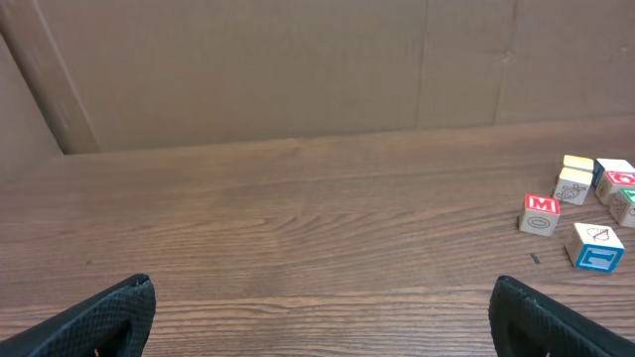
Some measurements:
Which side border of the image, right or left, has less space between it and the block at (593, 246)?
Right
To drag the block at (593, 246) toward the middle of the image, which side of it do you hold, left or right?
Left
